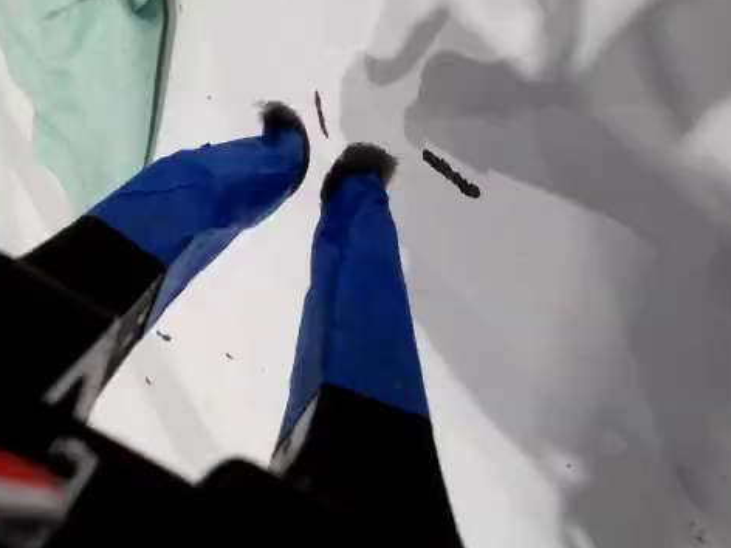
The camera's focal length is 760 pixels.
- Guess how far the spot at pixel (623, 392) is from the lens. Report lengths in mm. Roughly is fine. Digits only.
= 167
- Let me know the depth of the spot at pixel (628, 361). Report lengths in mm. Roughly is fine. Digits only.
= 164
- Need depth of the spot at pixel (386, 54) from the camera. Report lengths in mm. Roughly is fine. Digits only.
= 185
